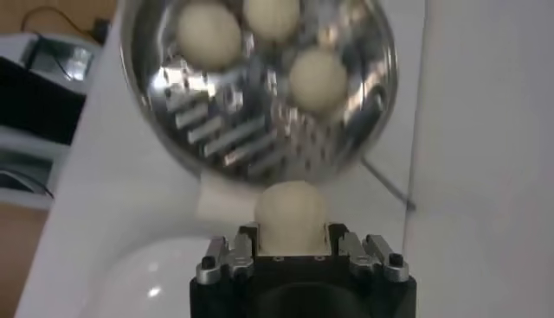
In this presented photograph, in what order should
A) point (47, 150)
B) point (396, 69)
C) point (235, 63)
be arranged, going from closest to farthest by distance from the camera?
point (396, 69) < point (235, 63) < point (47, 150)

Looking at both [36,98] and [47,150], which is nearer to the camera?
[36,98]

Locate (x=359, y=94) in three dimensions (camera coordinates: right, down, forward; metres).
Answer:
(0.096, -0.082, 0.347)

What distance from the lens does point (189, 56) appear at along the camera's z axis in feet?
1.109

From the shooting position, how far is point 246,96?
35.8 centimetres

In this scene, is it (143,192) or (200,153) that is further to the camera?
(143,192)

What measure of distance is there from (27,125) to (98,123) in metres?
0.528

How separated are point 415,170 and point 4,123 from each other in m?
1.003

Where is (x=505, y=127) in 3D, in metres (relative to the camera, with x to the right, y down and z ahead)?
(0.462, -0.072, 0.583)

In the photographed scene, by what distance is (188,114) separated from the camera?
33.9cm

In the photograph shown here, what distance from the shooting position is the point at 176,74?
1.125ft

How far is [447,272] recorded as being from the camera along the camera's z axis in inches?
20.60

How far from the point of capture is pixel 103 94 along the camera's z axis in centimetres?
46.6

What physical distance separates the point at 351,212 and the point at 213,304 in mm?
418

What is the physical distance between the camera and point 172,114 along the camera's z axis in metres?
0.334

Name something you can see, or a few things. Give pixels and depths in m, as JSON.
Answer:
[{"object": "steamer", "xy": [173, 130], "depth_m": 0.332}]

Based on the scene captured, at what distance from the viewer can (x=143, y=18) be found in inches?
11.87

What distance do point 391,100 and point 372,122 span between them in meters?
0.030
